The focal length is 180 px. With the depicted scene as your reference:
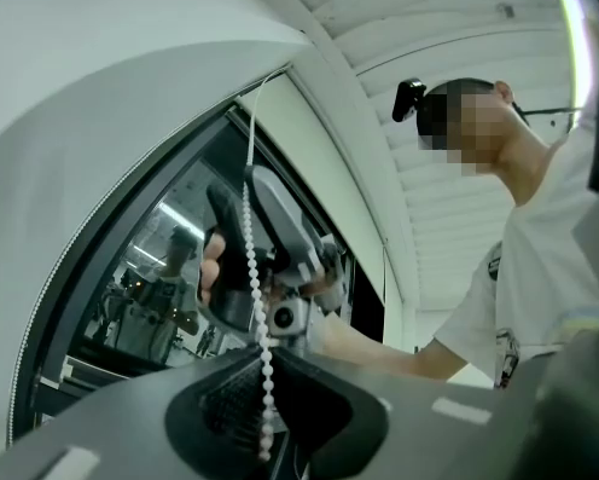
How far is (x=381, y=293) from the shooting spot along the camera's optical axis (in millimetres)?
1324

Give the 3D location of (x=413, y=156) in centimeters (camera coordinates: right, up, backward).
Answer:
(93.7, 68.9, -136.7)

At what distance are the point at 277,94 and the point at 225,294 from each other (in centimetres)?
86.0

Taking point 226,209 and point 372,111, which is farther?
point 372,111

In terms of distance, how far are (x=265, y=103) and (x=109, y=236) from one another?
2.114ft

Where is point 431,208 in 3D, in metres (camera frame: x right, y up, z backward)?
(1.332, 0.339, -1.692)

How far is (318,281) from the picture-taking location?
6.98 inches

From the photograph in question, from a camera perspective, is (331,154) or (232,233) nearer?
(232,233)

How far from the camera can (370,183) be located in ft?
4.386

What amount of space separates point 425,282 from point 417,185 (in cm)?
184.7

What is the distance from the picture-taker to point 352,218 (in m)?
1.037

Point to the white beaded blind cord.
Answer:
[259,316]

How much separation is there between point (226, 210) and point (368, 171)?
4.423 ft

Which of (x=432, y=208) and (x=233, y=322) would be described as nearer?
(x=233, y=322)

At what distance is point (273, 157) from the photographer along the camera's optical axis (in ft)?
1.853

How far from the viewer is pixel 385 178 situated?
4.358 ft

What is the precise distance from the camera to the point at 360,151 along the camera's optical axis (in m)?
1.180

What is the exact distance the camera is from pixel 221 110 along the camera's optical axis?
0.421 meters
